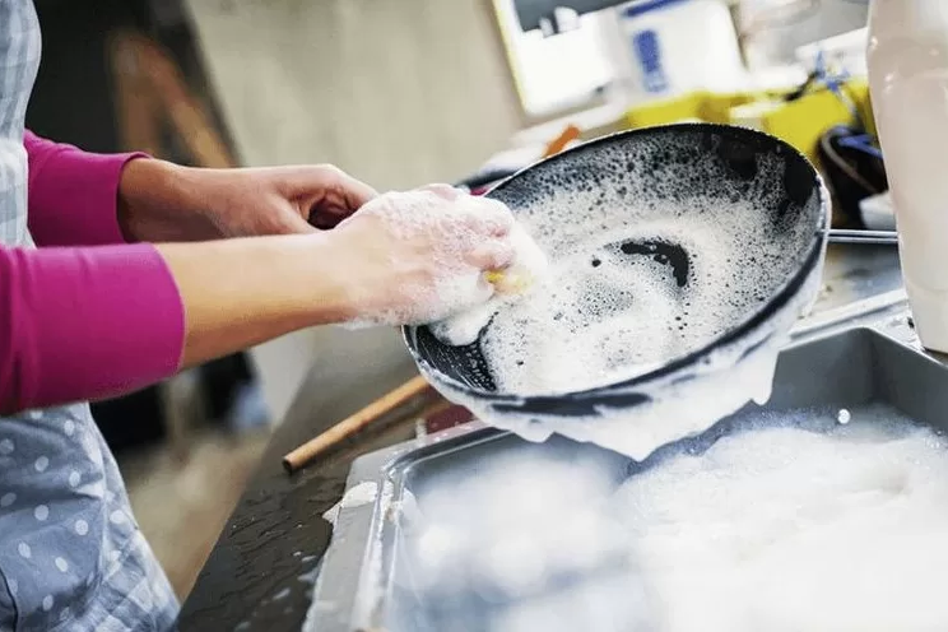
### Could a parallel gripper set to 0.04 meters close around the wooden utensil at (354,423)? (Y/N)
Y

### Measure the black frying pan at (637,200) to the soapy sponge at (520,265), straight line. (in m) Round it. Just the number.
0.12

